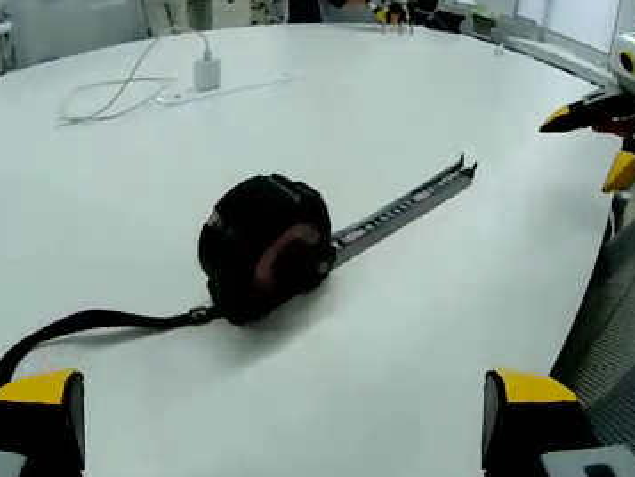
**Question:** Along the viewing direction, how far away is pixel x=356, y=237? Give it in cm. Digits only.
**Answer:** 30.7

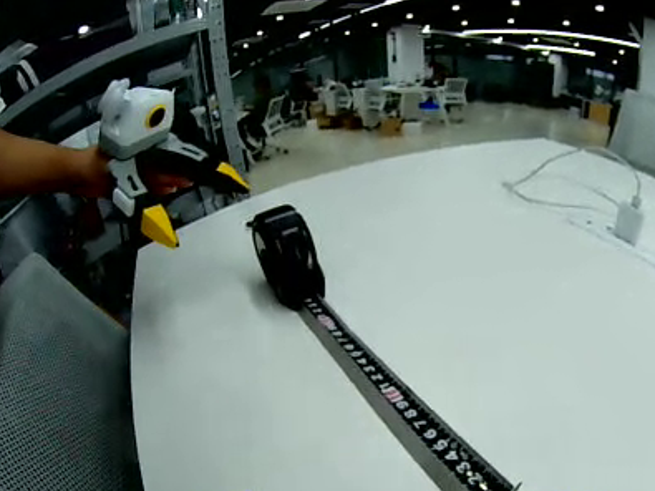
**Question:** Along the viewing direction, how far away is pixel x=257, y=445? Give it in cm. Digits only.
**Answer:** 20.0

